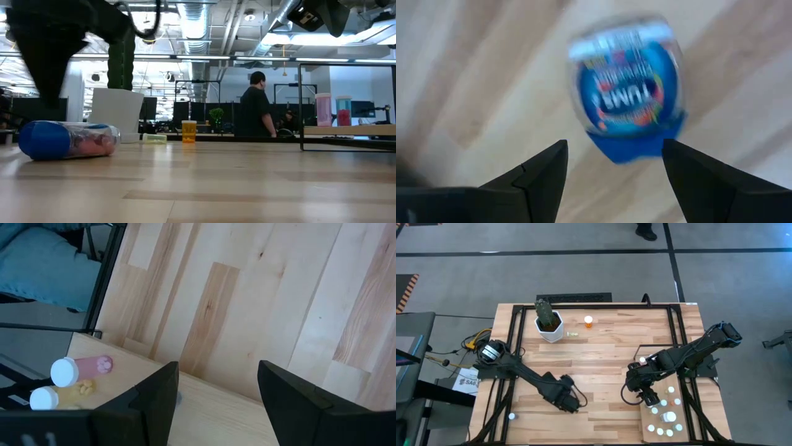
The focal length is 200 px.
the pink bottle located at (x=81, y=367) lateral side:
Left.
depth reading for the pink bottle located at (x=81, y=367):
20.3 cm.
